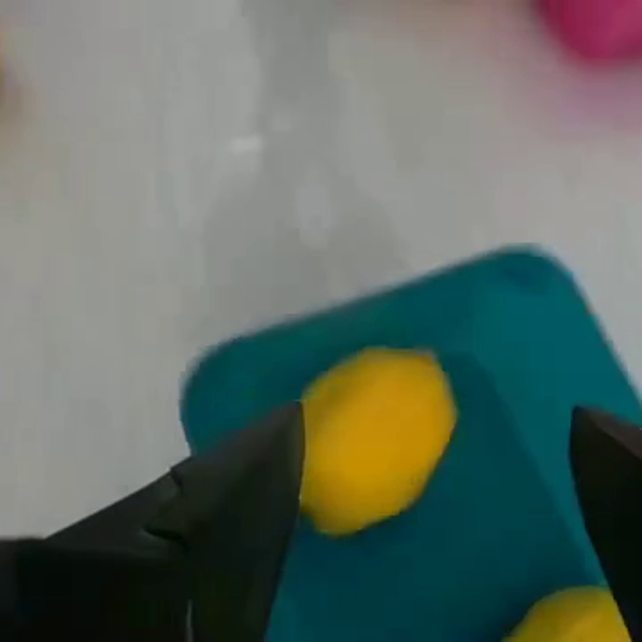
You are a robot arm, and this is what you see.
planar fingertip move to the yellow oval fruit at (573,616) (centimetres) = 4.7 right, 9.1 down
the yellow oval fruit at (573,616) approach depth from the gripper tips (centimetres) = 3.9
